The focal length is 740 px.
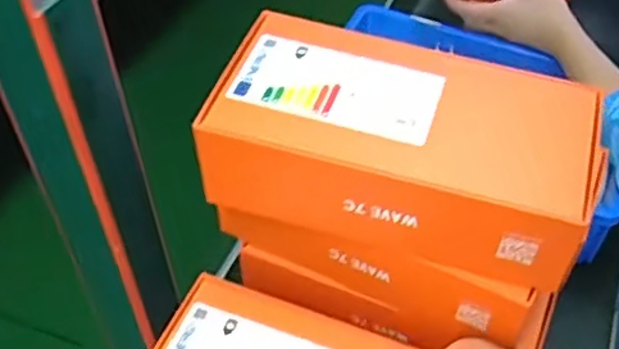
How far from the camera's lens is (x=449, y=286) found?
367 millimetres

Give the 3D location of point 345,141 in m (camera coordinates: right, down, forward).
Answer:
(0.017, -0.015, 0.338)

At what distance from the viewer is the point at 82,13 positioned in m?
0.394

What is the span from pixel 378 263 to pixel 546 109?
11.8 cm

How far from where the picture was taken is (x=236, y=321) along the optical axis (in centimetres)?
38.1

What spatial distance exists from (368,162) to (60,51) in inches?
6.63

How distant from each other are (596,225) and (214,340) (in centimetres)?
49.0

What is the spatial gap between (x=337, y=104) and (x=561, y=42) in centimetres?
61.0

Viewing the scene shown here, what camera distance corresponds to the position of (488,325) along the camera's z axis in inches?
14.55

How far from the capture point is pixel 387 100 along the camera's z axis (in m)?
0.356

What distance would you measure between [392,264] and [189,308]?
4.21 inches

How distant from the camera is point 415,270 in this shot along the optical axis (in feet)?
1.226

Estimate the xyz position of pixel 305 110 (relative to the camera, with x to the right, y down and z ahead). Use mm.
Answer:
(-1, -30, 349)

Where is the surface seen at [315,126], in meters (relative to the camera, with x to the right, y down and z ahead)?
(0.004, -0.022, 0.343)

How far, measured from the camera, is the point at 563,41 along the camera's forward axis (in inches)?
34.26

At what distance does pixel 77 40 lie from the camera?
0.394m

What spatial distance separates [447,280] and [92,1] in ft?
0.766

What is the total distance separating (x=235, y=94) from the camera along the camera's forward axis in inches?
14.01
